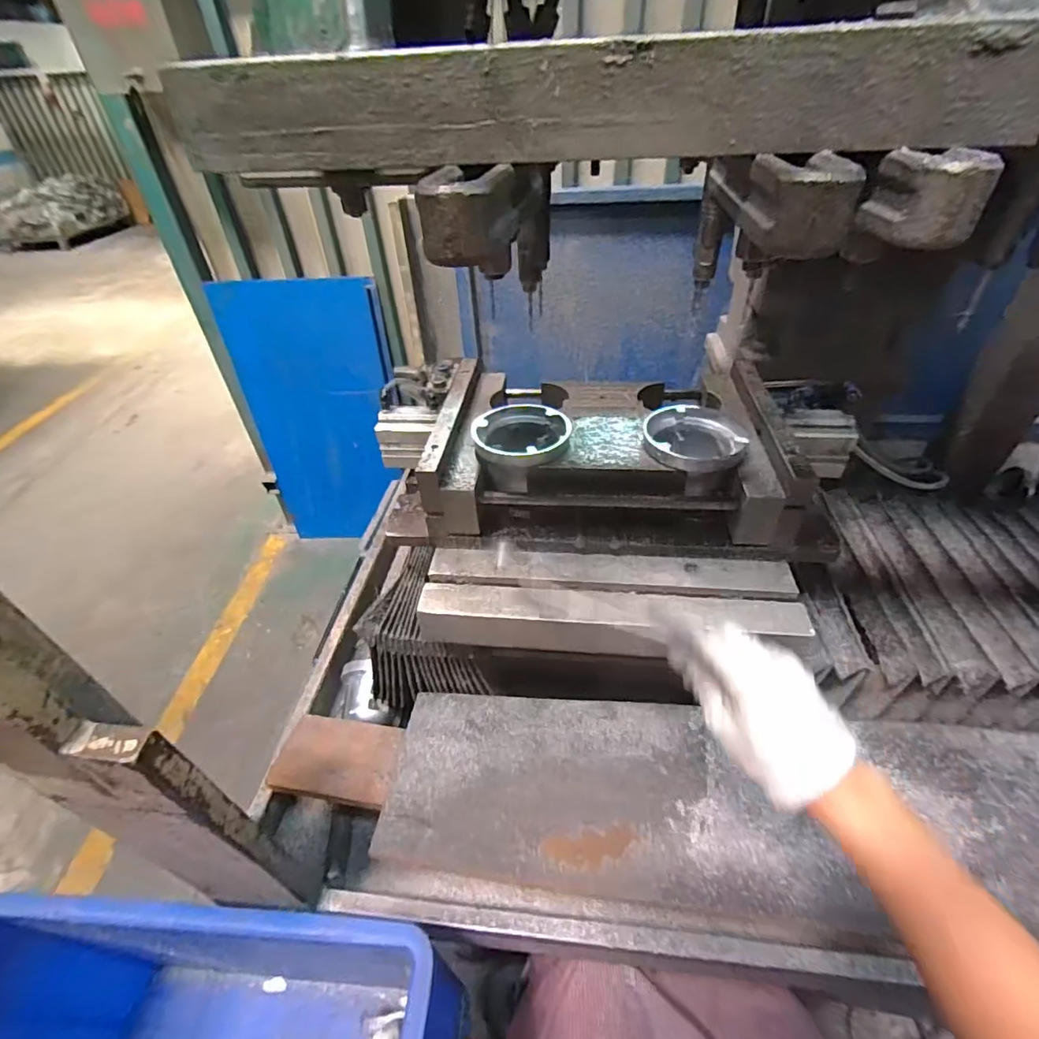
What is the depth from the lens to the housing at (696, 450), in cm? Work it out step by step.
Opposite edges: (648, 414), (720, 485)
Physical size across the line of sight: about 10.0 cm
Size in pixels = sqrt((720 - 648)^2 + (485 - 414)^2) = 101 px
Focal length: about 510 px
Distance = focal length * physical size / size in pixels = 510 * 10.0 / 101 = 50.5 cm
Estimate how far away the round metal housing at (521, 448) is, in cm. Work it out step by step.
Opposite edges: (470, 435), (572, 435)
Physical size across the line of sight: about 10.3 cm
Size in pixels = 572 - 470 = 102 px
Distance = focal length * physical size / size in pixels = 510 * 10.3 / 102 = 51.5 cm
